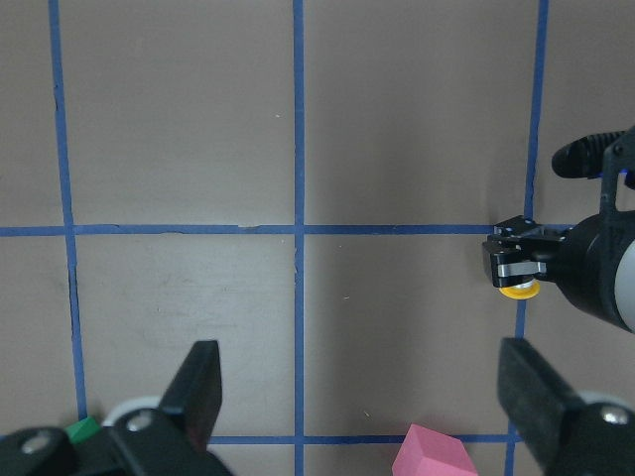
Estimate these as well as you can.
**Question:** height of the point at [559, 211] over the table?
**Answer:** 0.000 metres

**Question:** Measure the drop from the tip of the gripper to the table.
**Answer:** 0.329 metres

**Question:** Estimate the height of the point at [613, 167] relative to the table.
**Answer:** 0.215 metres

